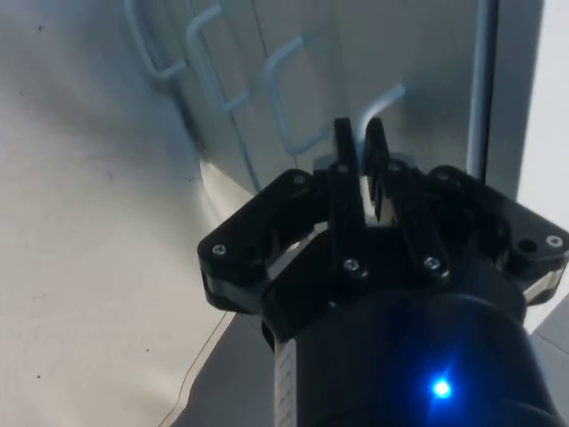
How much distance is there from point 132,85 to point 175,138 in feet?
0.226

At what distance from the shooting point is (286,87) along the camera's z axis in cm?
31.6

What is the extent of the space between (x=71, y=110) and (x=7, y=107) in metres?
0.048

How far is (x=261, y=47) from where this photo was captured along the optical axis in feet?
1.039

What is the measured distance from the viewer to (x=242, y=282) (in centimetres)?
16.2

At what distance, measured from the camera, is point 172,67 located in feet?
1.460

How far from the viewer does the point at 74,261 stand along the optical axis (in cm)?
52.0

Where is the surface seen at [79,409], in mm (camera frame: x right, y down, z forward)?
(-235, 212, 620)

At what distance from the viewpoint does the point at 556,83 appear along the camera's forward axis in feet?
0.622

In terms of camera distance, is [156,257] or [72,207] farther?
[156,257]

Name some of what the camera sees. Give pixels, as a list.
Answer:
- handle [378, 101]

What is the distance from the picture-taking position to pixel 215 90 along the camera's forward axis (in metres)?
0.412

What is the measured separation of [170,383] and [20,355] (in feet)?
0.716

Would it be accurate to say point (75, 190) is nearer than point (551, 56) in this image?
No

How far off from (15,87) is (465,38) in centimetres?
34.7

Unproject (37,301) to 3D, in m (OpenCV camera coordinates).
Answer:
(-0.235, 0.074, 0.515)

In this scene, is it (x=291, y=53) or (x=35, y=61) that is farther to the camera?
(x=35, y=61)

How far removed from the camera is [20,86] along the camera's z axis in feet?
1.349
